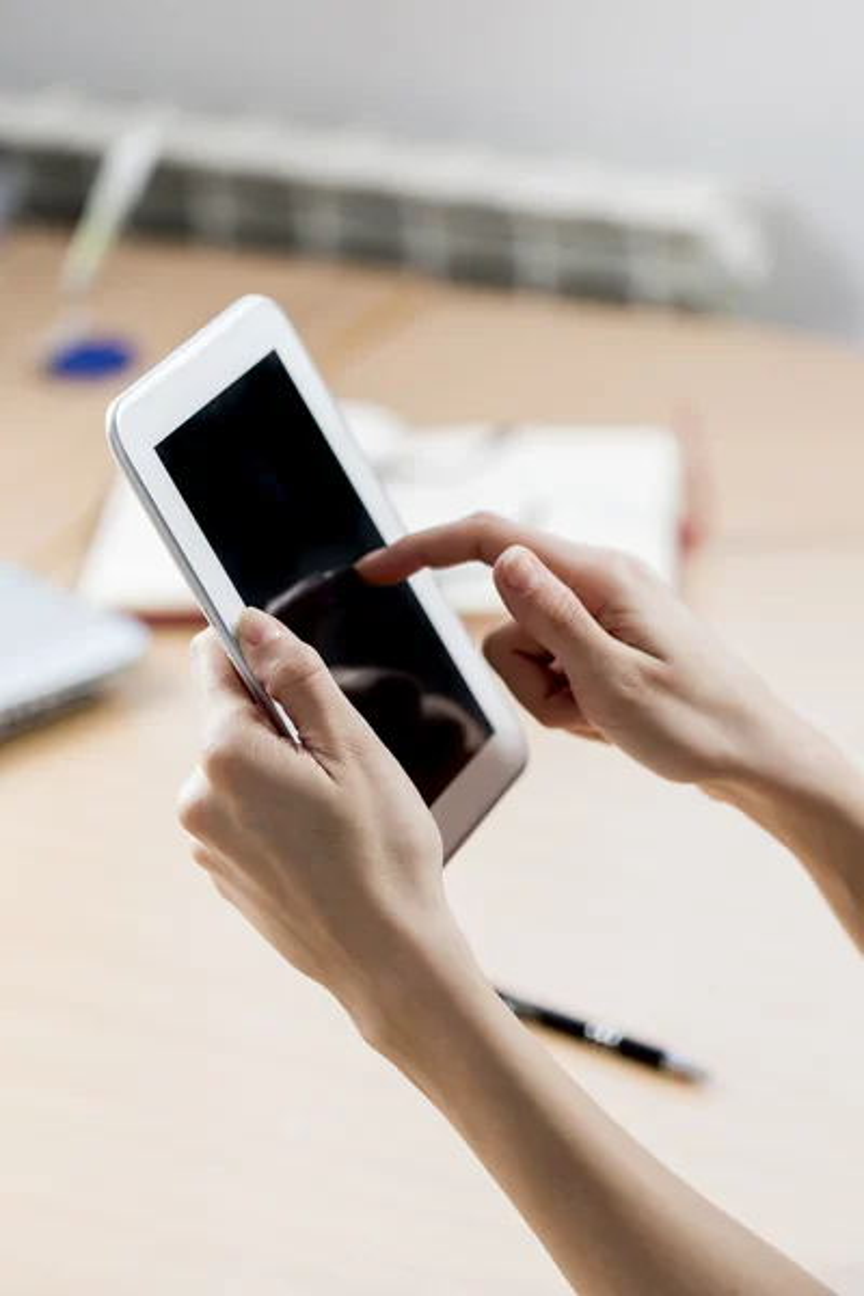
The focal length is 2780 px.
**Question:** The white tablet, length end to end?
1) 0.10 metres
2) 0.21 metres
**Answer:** 2)

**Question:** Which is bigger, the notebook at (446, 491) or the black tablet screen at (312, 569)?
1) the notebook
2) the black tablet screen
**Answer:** 1)

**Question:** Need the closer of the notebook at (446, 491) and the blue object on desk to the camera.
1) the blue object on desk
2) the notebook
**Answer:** 2)

